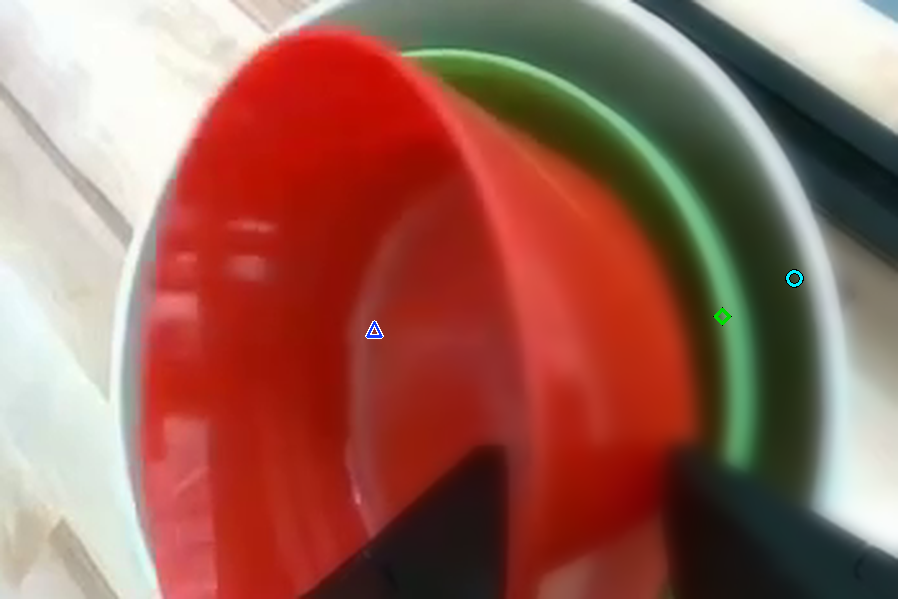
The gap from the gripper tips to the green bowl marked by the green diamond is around 3.6 centimetres.
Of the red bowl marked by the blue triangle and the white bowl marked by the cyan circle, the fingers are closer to the white bowl.
